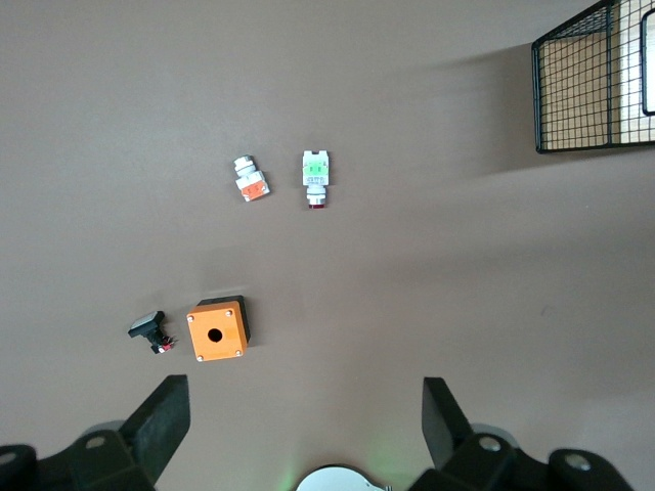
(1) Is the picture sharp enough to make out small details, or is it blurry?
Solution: It's fairly sharp, with small details like the screws on the orange box easy to see.
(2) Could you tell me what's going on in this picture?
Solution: A gripper's two black fingers reach in from the bottom edge over a plain greyish surface holding an orange box with a black side, a few small switch-like parts and a black wire basket in the corner.
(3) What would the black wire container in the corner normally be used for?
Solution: A wire basket like that is normally used for holding and storing things.
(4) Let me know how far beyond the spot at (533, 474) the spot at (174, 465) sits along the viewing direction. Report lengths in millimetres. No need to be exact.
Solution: About 599 mm
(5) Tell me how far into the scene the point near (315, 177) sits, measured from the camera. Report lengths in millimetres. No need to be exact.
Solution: About 570 mm
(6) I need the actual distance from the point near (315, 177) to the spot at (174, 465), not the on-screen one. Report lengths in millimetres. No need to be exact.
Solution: About 566 mm
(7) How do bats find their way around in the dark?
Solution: Many bats use echolocation, making high-pitched calls and listening for the echoes.
